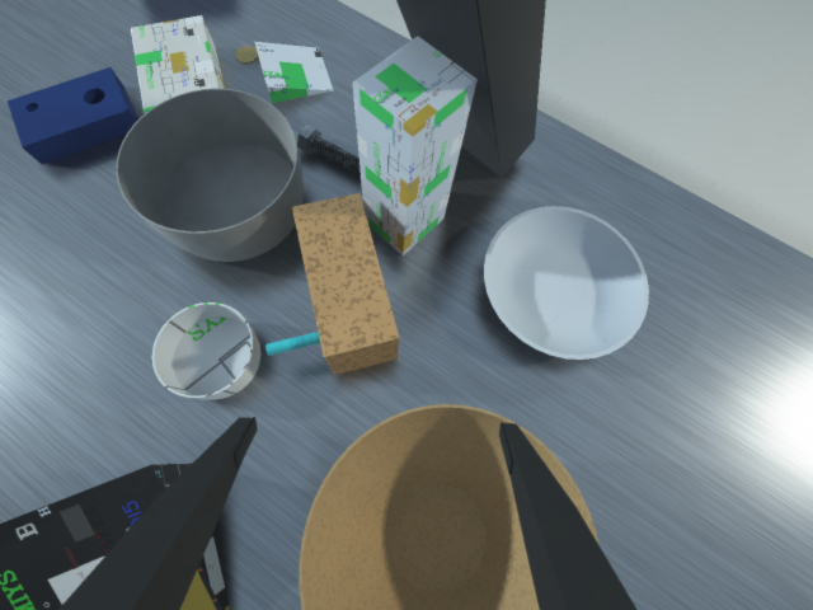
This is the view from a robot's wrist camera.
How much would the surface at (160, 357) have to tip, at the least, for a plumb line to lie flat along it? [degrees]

5

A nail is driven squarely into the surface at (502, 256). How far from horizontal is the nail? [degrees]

50

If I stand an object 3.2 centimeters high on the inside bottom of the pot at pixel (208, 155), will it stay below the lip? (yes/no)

Yes.

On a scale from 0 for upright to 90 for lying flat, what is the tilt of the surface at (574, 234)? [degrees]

53

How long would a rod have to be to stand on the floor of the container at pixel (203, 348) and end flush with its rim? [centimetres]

2.1

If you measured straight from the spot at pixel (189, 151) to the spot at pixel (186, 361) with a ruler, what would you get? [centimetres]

16.5

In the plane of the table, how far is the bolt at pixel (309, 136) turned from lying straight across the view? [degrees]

31

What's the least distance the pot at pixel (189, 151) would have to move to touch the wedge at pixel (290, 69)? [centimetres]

4.3

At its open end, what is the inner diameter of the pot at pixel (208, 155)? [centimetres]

11.2

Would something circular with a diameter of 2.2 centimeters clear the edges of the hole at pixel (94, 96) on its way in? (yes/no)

No.

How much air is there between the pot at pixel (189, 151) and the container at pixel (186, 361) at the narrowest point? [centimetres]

3.7

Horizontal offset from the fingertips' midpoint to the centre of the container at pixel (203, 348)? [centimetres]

12.2

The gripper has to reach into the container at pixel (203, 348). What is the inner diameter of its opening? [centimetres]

5.7

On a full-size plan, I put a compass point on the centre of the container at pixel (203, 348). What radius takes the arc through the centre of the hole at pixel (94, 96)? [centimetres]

23.3

